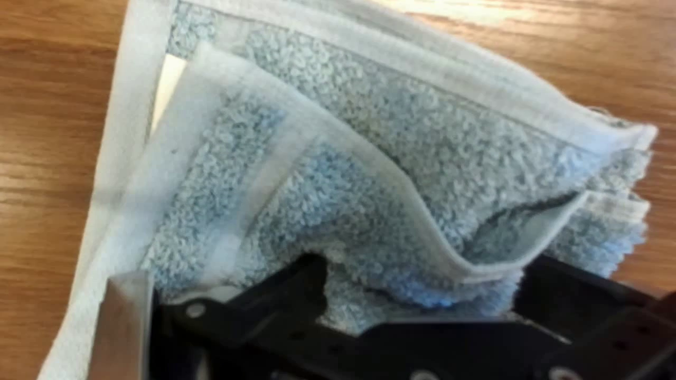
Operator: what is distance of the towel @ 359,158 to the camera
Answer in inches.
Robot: 4.7 inches
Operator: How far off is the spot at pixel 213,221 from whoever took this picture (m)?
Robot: 0.126 meters
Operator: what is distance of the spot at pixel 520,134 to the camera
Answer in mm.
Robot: 115 millimeters
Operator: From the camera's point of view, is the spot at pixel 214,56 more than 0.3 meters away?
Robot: No
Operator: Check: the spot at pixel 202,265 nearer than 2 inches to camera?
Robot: No
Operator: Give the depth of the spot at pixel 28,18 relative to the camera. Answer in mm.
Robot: 114 millimeters
